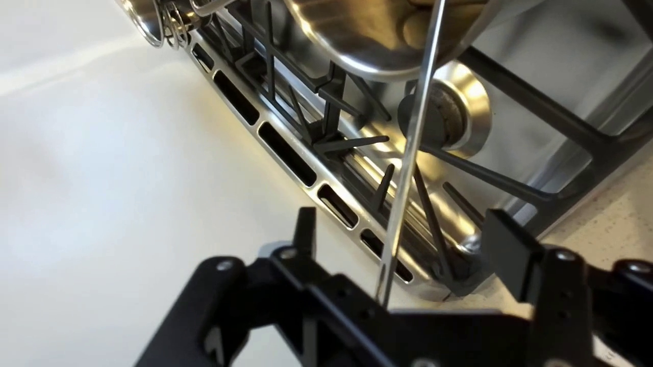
The scene depth at the surface at (573, 159) is 0.291 metres.
Between the handle at (412, 148) and the surface at (8, 308), the distance is 0.570 metres.
The handle at (412, 148) lies at roughly 0.159 metres from the camera.
The surface at (427, 292) and the surface at (528, 170) sit about 0.206 metres from each other.
